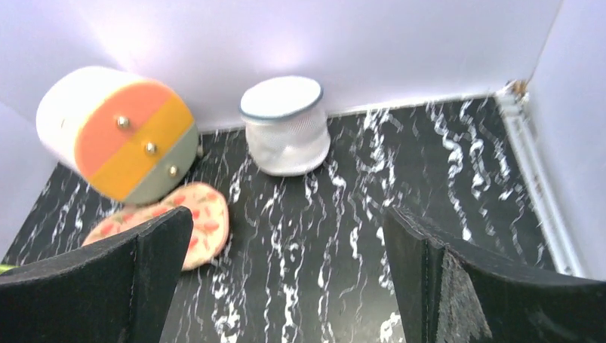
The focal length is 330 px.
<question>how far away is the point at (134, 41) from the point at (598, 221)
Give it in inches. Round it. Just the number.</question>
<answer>33</answer>
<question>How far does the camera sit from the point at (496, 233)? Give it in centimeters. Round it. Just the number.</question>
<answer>50</answer>
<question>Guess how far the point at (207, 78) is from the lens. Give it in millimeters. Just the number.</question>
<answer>707</answer>
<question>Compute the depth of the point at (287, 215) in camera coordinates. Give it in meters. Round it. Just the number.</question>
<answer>0.62</answer>
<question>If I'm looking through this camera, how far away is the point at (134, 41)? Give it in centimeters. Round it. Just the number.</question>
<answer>65</answer>
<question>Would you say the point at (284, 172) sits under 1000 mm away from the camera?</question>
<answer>Yes.</answer>
